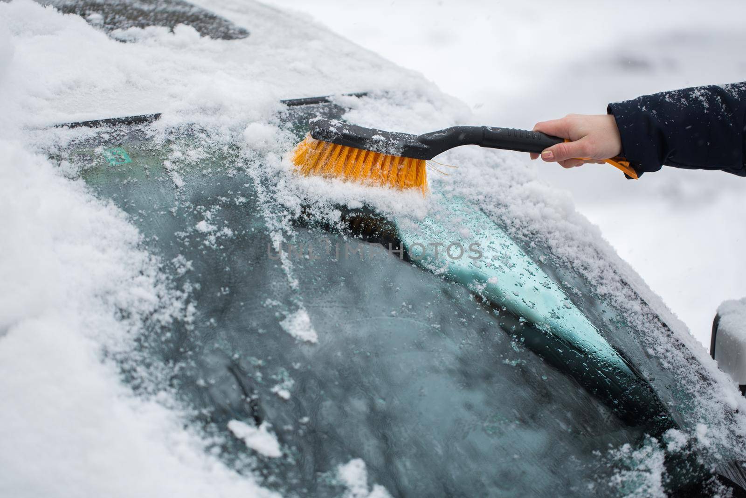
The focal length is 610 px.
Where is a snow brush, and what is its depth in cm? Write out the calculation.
Location: (404, 151)
Edges: (291, 157), (625, 160)
Size in the image = sqrt((625 - 291)^2 + (160 - 157)^2) = 334 px
Physical size: about 39.3 cm
Distance = focal length * physical size / size in the image = 610 * 39.3 / 334 = 71.8 cm
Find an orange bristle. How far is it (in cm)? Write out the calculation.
Location: (360, 165)
Edges: (294, 153), (427, 177)
Size in the image = sqrt((427 - 294)^2 + (177 - 153)^2) = 135 px
Physical size: about 15.9 cm
Distance = focal length * physical size / size in the image = 610 * 15.9 / 135 = 71.8 cm
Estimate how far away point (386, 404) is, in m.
0.51
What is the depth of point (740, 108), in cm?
75.5
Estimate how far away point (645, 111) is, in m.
0.76
